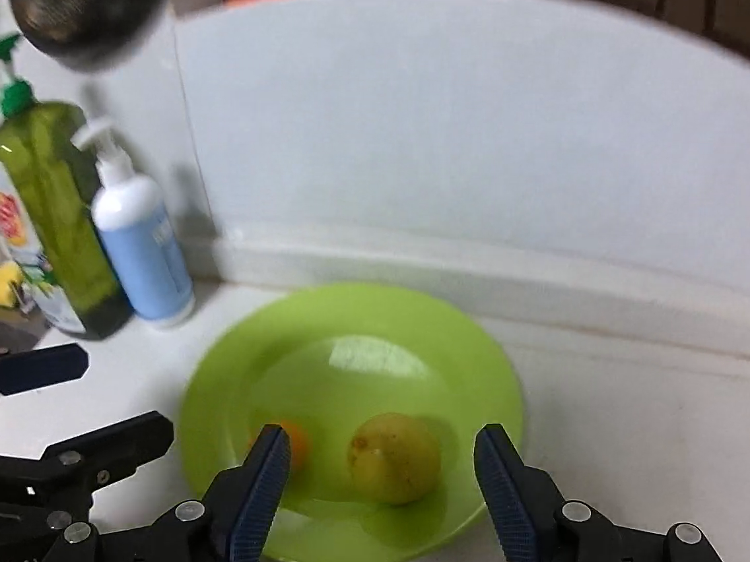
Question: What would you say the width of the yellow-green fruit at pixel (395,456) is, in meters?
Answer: About 0.047 meters.

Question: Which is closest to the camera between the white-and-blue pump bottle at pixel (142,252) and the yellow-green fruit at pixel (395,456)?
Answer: The yellow-green fruit.

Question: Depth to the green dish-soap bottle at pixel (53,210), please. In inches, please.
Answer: About 9.2 inches.

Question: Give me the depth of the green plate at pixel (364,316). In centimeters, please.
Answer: About 31.3 centimeters.

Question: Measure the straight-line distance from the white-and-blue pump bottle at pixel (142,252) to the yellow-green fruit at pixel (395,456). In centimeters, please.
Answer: About 23.9 centimeters.

